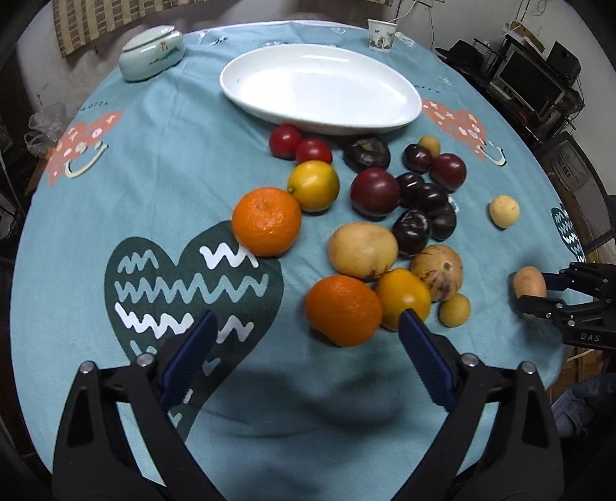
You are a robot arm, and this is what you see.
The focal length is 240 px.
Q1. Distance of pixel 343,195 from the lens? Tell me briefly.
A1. The camera is 19.3 cm from pixel 343,195.

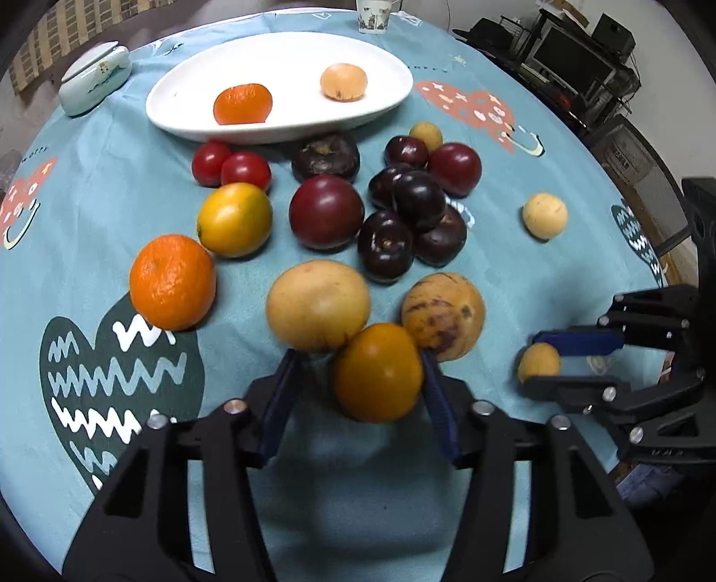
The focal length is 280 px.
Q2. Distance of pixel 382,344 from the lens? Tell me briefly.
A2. The camera is 10.0 cm from pixel 382,344.

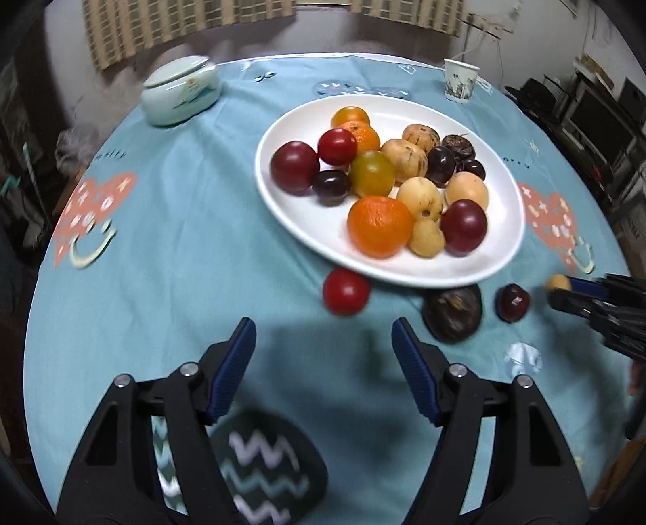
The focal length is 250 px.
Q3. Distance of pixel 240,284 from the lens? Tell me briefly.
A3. The camera is 16.4 cm from pixel 240,284.

